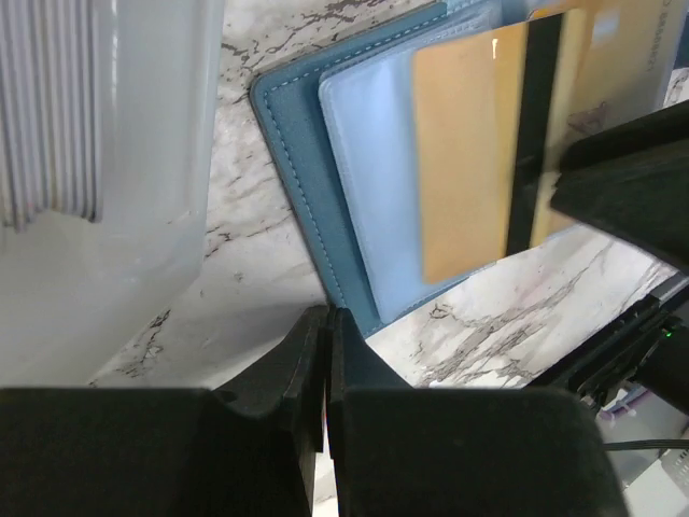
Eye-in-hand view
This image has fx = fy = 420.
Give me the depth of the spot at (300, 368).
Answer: 3.5 inches
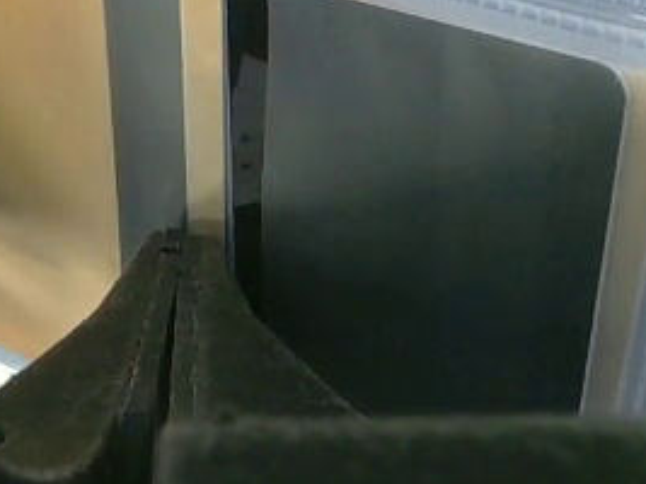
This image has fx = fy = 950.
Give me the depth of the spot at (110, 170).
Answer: 5.9 inches
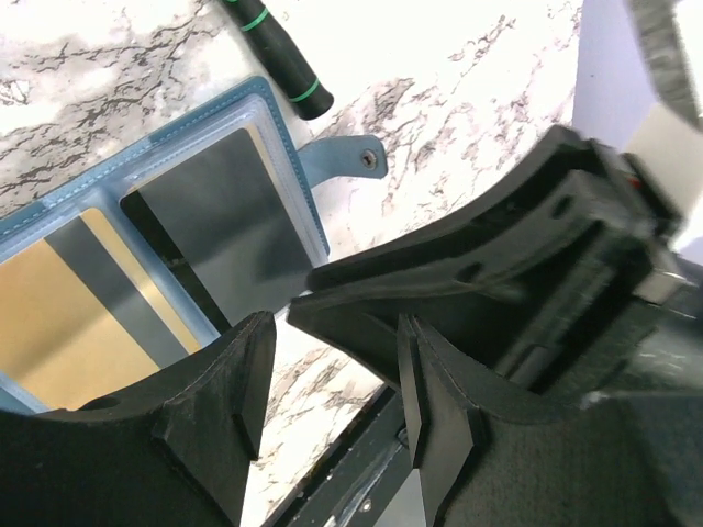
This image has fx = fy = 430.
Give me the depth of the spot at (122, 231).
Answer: 6.0 inches
